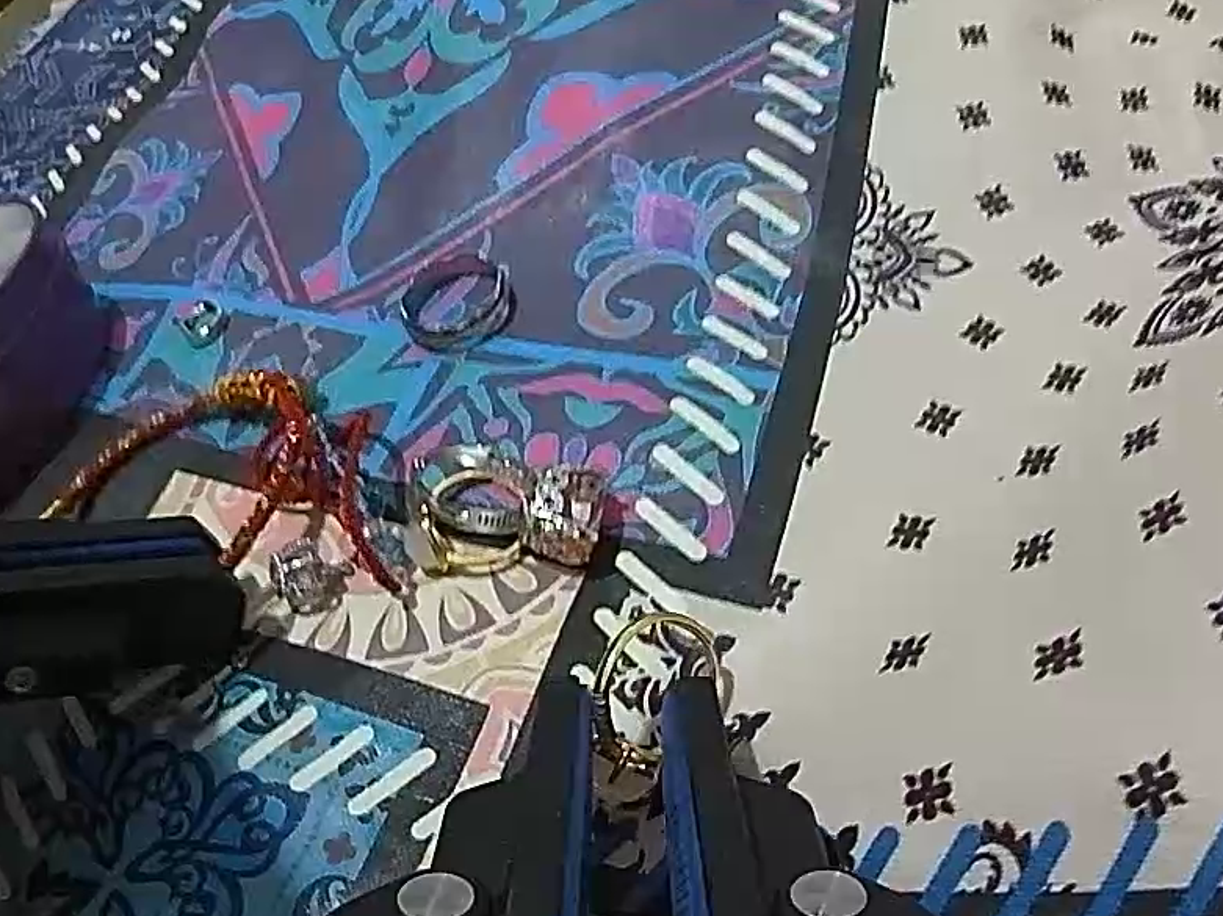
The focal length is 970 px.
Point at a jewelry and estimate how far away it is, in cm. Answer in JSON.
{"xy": [486, 301], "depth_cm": 18.6}
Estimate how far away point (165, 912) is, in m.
0.119
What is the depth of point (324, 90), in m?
0.225
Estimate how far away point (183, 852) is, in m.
0.125
